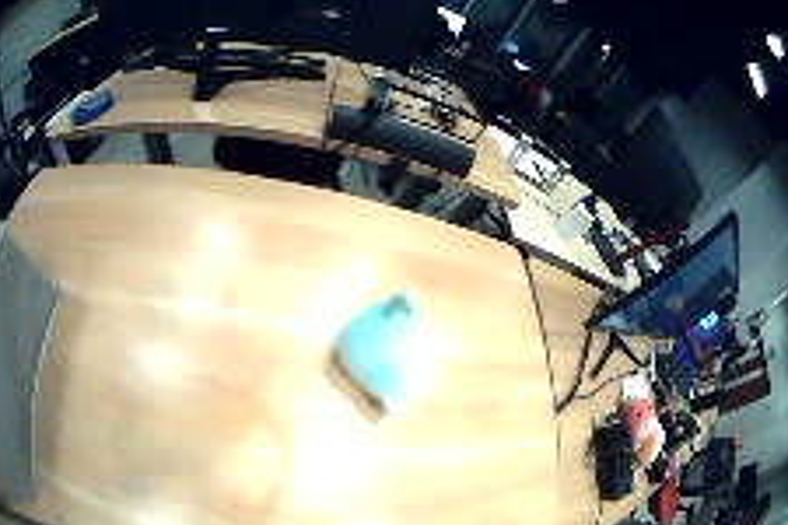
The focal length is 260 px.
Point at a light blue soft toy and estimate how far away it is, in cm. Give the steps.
Location: (379, 344)
Opposite edges: (359, 315), (419, 375)
Span in pixels = √((419 - 359)² + (375 - 315)²) = 85 px
Actual span ≈ 9.1 cm
Depth = focal length · actual span / span in pixels = 260 · 9.1 / 85 = 27.8 cm
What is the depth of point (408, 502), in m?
0.279
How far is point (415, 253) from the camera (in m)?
0.456
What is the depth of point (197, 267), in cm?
32.5
